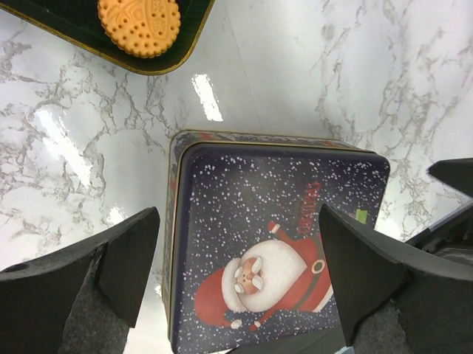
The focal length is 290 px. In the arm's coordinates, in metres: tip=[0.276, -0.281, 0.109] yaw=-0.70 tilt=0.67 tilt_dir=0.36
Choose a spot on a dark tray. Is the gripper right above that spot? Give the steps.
Dark tray: at (72, 20)
Spot straight below the gripper: (217, 191)
Error right in the picture ~ -0.071 m
Error up in the picture ~ 0.102 m
Picture right, in the arm's axes = (cos(yaw), sin(yaw)) = (cos(-0.70), sin(-0.70)) = (0.765, -0.644)
Picture up, in the arm's axes = (-sin(yaw), cos(yaw)) = (0.644, 0.765)
Move = error right * picture right + error up * picture up = -0.071 * (0.765, -0.644) + 0.102 * (0.644, 0.765) = (0.011, 0.124) m
New position = tip + move = (0.276, -0.281) + (0.011, 0.124) = (0.287, -0.157) m
Distance to move = sqrt(0.011**2 + 0.124**2) = 0.124 m
Lined up (within 0.02 m)? 0.124 >= 0.02, so no
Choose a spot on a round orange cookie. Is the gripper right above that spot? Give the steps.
Round orange cookie: at (142, 26)
Spot straight below the gripper: (217, 191)
Error right in the picture ~ -0.033 m
Error up in the picture ~ 0.099 m
Picture right, in the arm's axes = (cos(yaw), sin(yaw)) = (cos(-0.70), sin(-0.70)) = (0.765, -0.644)
Picture up, in the arm's axes = (-sin(yaw), cos(yaw)) = (0.644, 0.765)
Move = error right * picture right + error up * picture up = -0.033 * (0.765, -0.644) + 0.099 * (0.644, 0.765) = (0.039, 0.097) m
New position = tip + move = (0.276, -0.281) + (0.039, 0.097) = (0.315, -0.184) m
Distance to move = sqrt(0.039**2 + 0.097**2) = 0.105 m
Lined up (within 0.02 m)? 0.105 >= 0.02, so no
